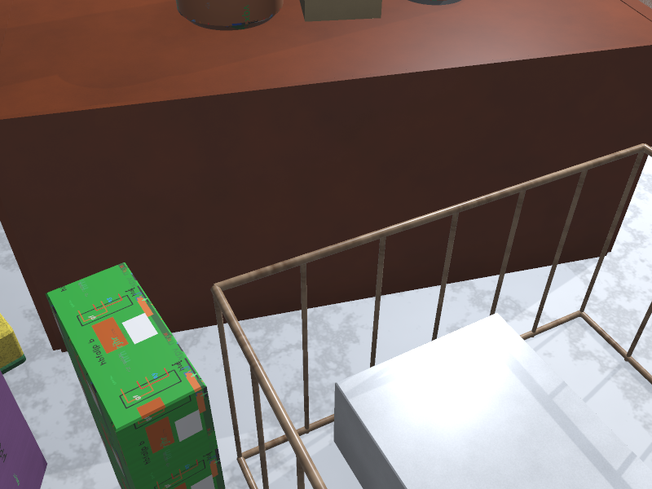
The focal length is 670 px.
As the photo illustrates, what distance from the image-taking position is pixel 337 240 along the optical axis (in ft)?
1.667

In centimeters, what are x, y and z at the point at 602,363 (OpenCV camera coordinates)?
(21.0, 9.0, 50.9)

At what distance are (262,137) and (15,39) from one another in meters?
0.188

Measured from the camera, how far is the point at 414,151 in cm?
47.1

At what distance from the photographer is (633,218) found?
64.0 centimetres

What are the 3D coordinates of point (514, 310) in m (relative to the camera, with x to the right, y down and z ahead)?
(0.154, 0.054, 0.550)

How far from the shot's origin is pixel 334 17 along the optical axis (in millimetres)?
487

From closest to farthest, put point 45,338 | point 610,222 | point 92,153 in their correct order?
point 92,153
point 45,338
point 610,222

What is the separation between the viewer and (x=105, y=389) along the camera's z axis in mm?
275

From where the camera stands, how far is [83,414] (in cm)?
47.3

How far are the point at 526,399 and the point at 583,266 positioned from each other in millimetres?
225

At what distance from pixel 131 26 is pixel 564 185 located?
347 millimetres

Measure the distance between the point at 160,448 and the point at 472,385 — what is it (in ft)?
0.675

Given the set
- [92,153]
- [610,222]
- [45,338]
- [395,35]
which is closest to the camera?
[92,153]

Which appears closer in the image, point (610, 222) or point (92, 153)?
point (92, 153)

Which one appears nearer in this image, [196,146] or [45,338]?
[196,146]

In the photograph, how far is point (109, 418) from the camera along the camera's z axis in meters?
0.265

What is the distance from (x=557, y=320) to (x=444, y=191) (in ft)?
0.467

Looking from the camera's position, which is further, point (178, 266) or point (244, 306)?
point (244, 306)

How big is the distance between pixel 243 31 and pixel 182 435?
29.7 centimetres

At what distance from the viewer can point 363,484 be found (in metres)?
0.429

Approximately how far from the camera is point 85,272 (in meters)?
0.470

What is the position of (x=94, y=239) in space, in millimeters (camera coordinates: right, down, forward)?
(-156, -4, 453)
